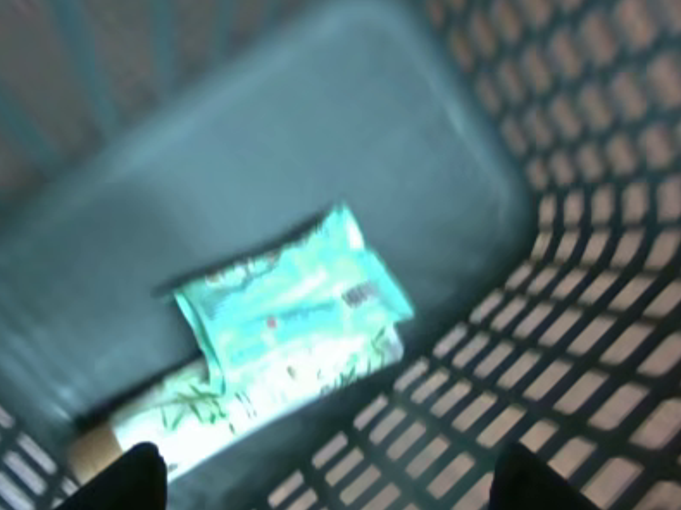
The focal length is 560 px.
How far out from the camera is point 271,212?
1.198 ft

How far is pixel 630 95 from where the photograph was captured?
312 mm

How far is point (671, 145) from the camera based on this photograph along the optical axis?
12.11 inches

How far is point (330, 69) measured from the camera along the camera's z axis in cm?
37.8

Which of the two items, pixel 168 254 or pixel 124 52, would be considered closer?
pixel 124 52

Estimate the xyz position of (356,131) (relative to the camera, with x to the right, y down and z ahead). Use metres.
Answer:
(0.010, -0.083, 0.384)

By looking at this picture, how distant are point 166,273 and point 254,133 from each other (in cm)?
10.5

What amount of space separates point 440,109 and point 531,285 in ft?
0.46

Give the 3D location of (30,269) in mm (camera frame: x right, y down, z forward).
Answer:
(-182, 9, 319)

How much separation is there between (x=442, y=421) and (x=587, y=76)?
0.21m

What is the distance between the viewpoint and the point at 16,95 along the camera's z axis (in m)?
0.23

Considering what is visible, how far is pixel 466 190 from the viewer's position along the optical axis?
16.15 inches

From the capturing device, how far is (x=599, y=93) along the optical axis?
12.84 inches

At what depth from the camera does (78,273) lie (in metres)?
0.33

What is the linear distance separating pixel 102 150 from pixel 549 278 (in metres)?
0.29

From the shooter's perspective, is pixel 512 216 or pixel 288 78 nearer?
pixel 288 78

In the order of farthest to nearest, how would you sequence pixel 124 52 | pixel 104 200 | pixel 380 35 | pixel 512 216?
1. pixel 512 216
2. pixel 380 35
3. pixel 104 200
4. pixel 124 52

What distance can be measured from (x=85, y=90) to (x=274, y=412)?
8.13 inches

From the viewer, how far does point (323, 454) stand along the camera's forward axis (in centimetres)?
33.9

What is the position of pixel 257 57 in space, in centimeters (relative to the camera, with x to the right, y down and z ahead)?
(-5.3, -12.6, 36.0)

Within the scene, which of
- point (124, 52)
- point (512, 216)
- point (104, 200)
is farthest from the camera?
point (512, 216)

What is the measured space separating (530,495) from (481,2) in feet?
1.06

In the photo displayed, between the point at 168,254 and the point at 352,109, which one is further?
the point at 352,109
